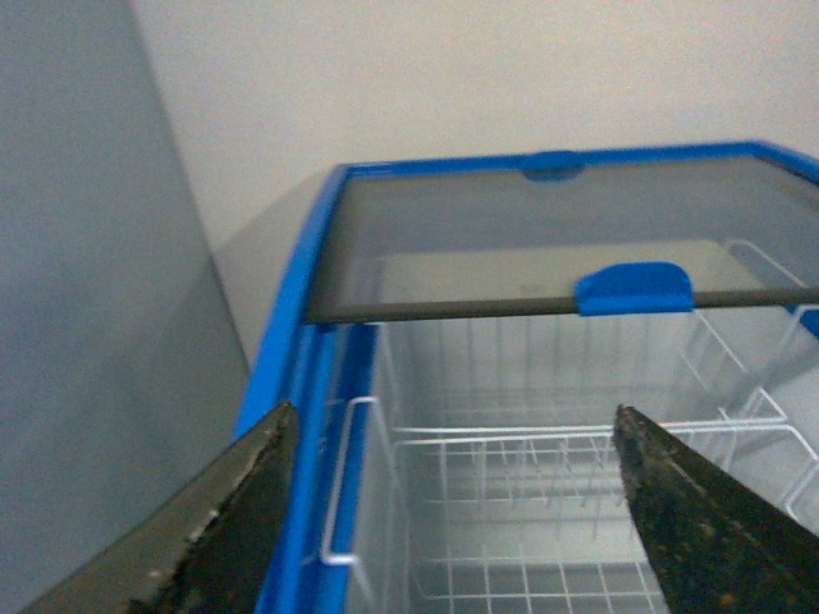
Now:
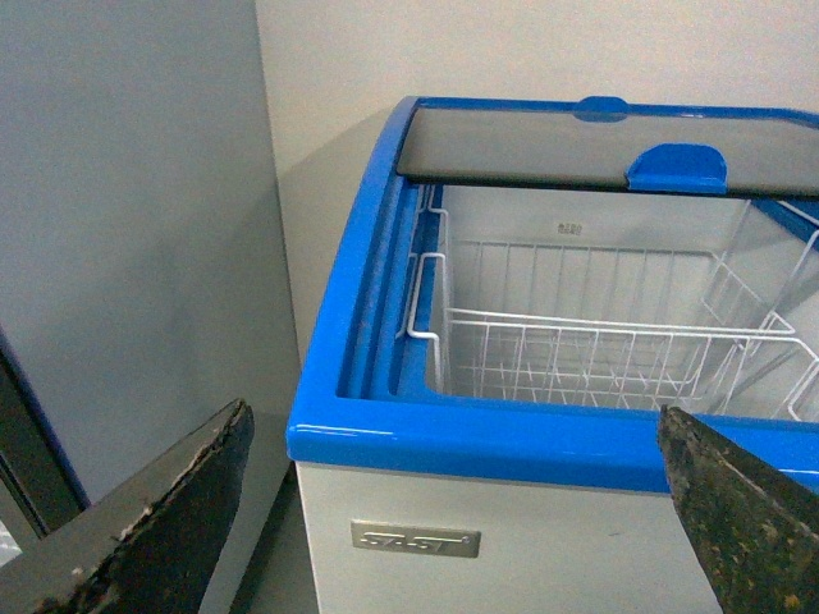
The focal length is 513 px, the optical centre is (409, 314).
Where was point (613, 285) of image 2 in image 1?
[587, 343]
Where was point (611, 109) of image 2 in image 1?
[563, 163]
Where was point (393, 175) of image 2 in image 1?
[301, 323]
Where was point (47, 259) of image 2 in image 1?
out of view
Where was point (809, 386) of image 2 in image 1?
[807, 485]
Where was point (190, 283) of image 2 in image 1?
[109, 419]
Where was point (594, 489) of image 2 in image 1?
out of view
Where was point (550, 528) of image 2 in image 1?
out of view
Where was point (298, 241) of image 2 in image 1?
[245, 316]
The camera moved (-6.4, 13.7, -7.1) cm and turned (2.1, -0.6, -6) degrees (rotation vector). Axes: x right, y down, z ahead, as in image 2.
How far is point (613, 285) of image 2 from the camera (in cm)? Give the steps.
In image 1: (587, 343)
Lens distortion: small
Without the rotation = (587, 343) rotated by (-2.1, 0.6, 6) degrees = (589, 381)
Disparity in y = 381 - 285 = 96 px
Pixels from centre = 381 - 314 = 67 px
Depth = (focal length · move down - pixels from centre · move ahead) / disparity = (513 · 13.7 - 67 · (-7.1)) / 96 = (7028.1 - (-475.7)) / 96 = 7503.8 / 96 = 78.2 cm
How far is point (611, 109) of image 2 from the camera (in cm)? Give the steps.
In image 1: (563, 163)
Lens distortion: small
Without the rotation = (563, 163) rotated by (-2.1, 0.6, 6) degrees = (581, 200)
Disparity in y = 200 - 109 = 91 px
Pixels from centre = 200 - 314 = -114 px
Depth = (focal length · move down - pixels from centre · move ahead) / disparity = (513 · 13.7 - (-114) · (-7.1)) / 91 = (7028.1 - 809.4) / 91 = 6218.7 / 91 = 68.3 cm
